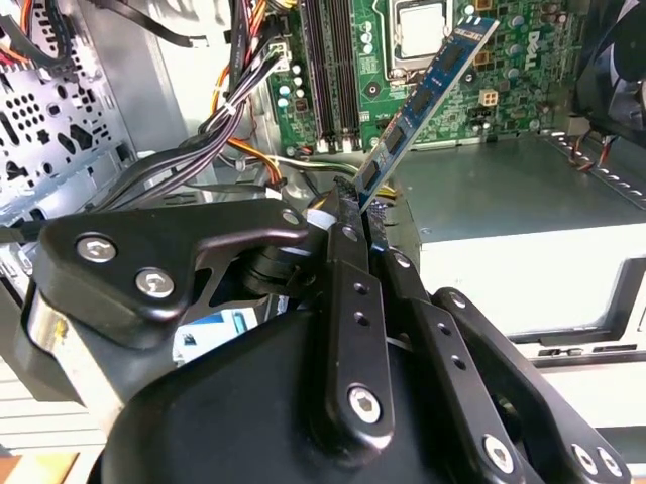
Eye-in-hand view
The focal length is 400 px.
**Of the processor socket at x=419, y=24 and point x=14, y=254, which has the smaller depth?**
The closer one is point x=14, y=254.

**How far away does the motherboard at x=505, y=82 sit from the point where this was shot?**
Roughly 30.6 cm.

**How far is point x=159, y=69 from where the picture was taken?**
Somewhere near 33.3 cm.

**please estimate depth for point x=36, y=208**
Depth: 25.9 cm.

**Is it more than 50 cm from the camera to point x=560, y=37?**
no

